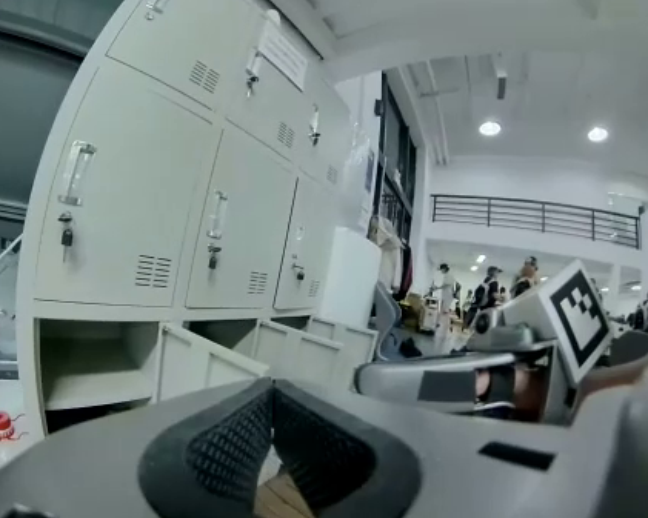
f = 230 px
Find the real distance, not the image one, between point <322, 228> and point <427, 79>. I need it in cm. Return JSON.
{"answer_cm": 561.0}
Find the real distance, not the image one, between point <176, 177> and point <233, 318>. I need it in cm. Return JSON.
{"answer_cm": 37.2}
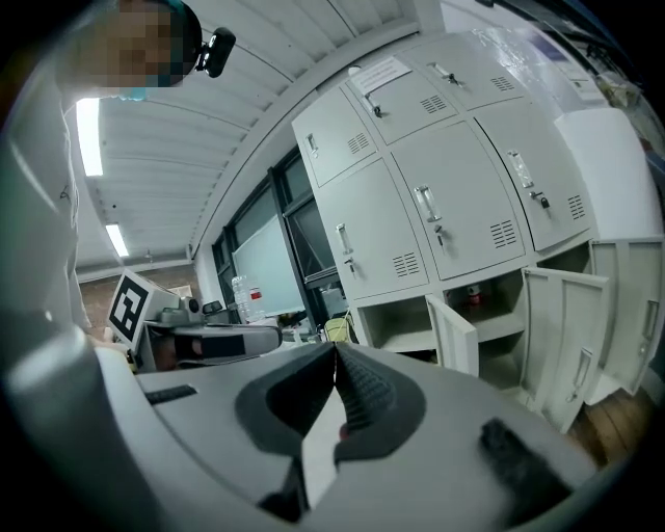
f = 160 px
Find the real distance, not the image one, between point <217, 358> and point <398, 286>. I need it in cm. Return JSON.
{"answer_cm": 47.2}
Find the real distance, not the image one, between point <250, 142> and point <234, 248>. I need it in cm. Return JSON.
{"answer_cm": 187.4}
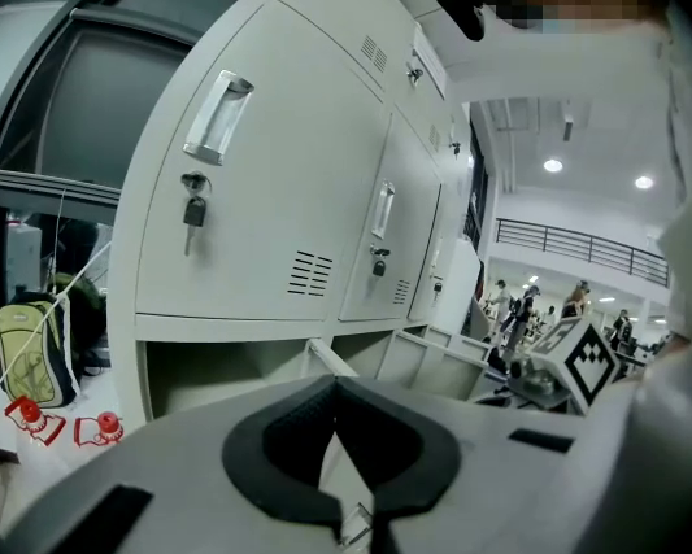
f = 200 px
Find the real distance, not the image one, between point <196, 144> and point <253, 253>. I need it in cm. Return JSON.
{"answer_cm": 13.2}
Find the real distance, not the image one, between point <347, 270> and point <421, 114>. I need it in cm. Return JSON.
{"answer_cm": 45.4}
